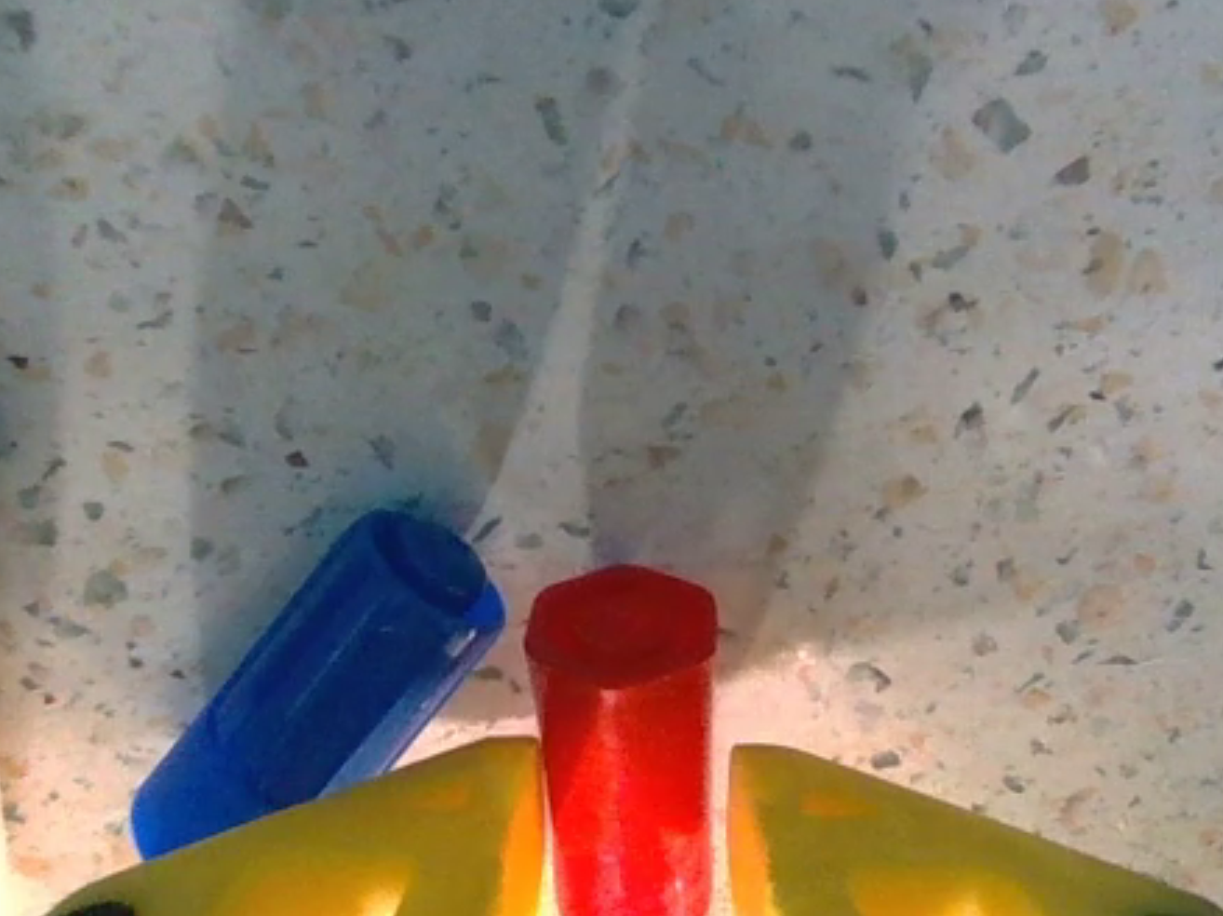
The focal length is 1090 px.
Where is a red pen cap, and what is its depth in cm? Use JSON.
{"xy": [624, 638], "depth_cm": 8.7}
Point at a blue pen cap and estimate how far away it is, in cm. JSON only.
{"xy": [392, 618], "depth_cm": 8.3}
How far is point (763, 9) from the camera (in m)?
0.081
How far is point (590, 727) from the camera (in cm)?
8.4
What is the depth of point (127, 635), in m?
0.094
